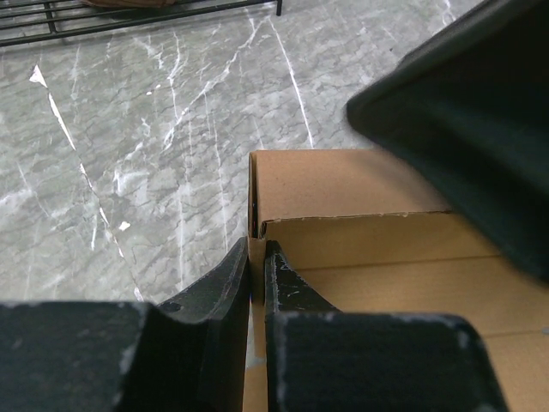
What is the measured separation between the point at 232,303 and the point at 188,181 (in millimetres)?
169

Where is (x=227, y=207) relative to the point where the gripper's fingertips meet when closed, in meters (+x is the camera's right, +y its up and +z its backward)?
(-0.025, 0.018, -0.081)

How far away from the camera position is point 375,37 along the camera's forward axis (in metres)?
0.347

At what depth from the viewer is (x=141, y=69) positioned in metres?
0.287

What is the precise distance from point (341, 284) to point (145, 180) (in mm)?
156

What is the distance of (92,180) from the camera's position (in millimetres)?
229

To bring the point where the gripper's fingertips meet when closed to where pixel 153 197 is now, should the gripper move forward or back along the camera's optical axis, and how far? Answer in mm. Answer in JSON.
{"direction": "forward", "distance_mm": 78}

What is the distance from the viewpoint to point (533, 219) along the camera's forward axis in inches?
3.22

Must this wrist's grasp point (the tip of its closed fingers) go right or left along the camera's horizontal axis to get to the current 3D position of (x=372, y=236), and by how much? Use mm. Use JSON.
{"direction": "right", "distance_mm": 44}

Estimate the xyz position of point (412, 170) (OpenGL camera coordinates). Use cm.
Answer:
(4.5, 1.2, -10.9)

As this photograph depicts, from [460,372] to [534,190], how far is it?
6.9 centimetres

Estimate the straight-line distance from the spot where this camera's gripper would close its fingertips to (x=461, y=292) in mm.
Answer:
102

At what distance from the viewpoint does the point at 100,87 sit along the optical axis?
27.1 cm

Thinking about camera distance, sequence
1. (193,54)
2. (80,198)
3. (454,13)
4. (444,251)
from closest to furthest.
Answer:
(444,251)
(80,198)
(193,54)
(454,13)

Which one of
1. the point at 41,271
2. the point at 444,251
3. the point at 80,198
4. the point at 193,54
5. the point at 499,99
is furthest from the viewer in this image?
the point at 193,54

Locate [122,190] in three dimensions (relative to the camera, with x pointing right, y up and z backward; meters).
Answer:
(-0.103, 0.012, -0.228)

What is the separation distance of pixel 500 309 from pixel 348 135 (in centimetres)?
16.2

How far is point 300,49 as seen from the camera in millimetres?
324

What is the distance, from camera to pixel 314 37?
336 mm

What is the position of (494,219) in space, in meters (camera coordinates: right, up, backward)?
(0.059, -0.003, -0.088)

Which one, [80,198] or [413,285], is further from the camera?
[80,198]

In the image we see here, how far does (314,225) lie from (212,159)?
14.7 cm

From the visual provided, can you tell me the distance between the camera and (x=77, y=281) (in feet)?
0.639

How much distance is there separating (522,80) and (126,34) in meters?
0.330

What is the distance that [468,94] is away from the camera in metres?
0.080

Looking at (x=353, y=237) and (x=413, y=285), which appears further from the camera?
(x=413, y=285)
